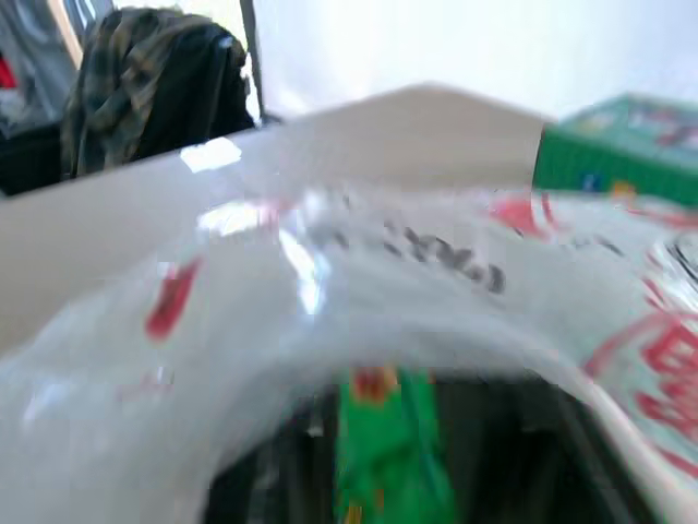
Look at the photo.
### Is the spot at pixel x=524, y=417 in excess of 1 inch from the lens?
Yes.

